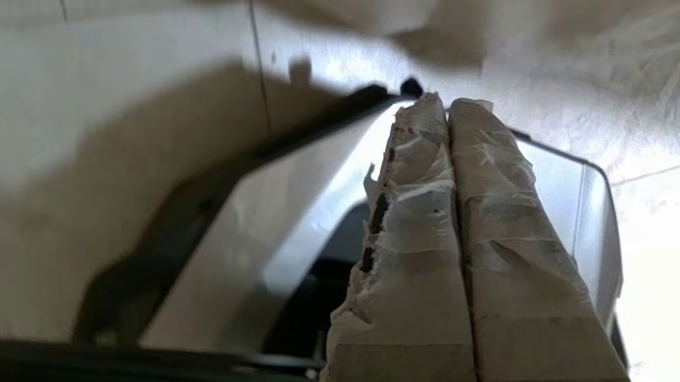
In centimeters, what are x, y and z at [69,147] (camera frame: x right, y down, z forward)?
(-28.4, -4.7, 69.0)

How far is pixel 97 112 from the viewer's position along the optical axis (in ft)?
2.27

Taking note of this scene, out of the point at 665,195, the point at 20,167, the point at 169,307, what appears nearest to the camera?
the point at 169,307

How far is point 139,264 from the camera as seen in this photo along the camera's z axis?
1.696 feet

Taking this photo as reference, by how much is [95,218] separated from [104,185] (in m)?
0.04

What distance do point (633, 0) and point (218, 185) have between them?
0.34 metres

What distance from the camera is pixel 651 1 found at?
1.211ft

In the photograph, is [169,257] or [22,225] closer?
[169,257]

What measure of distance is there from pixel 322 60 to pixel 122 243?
312mm

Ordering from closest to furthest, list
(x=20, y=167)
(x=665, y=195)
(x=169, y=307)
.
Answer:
(x=169, y=307), (x=20, y=167), (x=665, y=195)

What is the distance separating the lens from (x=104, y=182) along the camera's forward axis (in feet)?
2.34

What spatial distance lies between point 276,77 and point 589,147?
0.47 meters

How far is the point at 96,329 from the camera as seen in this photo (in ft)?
1.74

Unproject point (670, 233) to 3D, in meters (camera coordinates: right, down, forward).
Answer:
(0.530, 0.069, 0.978)

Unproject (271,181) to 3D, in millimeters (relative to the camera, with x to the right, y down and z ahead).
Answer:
(-54, -8, 518)

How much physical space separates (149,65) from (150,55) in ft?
0.04

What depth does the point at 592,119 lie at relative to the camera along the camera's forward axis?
91.0 centimetres

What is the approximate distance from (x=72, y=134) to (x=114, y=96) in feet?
0.19

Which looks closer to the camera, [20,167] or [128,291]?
[128,291]

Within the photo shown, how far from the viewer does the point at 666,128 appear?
0.93 meters

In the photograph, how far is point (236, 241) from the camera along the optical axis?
520 mm

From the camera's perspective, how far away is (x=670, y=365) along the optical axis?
104.1 centimetres

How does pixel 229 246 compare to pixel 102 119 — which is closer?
pixel 229 246
